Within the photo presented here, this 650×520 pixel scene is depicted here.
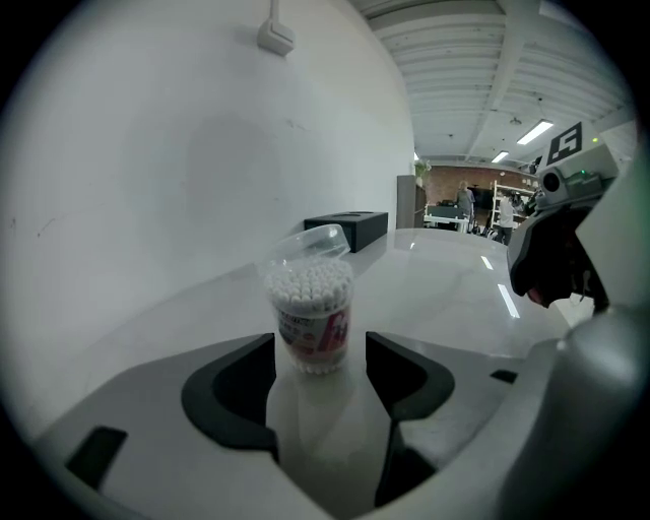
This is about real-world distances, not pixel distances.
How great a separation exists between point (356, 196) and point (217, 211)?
0.51m

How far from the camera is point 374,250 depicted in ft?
1.13

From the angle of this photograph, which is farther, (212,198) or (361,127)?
(361,127)

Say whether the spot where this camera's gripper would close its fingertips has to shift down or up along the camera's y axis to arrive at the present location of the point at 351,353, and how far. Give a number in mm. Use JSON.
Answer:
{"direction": "down", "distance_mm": 24}

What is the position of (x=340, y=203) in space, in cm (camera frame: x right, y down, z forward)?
(5.5, -19.9, 51.4)

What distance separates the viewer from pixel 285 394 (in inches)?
3.36

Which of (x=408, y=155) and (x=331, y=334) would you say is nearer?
(x=331, y=334)

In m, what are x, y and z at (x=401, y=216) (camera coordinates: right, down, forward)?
(0.593, -0.339, 1.092)

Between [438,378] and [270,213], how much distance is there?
1.173 feet

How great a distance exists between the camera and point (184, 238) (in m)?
0.20

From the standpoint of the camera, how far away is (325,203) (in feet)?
1.49

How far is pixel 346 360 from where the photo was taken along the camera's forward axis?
0.11 metres

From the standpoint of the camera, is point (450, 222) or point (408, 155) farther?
point (450, 222)

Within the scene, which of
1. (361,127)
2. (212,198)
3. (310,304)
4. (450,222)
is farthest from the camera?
(450,222)

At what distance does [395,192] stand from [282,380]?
1208 millimetres

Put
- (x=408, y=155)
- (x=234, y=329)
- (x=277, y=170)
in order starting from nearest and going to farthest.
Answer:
(x=234, y=329)
(x=277, y=170)
(x=408, y=155)

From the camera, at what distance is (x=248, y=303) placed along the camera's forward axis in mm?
187

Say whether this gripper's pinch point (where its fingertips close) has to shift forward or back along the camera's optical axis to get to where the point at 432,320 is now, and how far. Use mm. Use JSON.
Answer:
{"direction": "forward", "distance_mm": 25}

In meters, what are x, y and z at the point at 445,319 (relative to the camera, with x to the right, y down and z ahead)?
(0.128, 0.063, 0.133)

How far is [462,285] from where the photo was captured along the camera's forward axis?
0.591 feet

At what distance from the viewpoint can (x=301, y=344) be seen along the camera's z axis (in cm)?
8.1

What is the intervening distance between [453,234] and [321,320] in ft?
2.16

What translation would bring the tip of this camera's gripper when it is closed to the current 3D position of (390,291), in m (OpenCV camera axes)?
(0.078, -0.012, 0.081)

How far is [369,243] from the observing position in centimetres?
38.8

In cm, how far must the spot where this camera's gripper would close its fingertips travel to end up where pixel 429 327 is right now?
9.8

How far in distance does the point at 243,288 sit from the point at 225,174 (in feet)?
0.69

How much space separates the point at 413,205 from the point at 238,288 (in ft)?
3.99
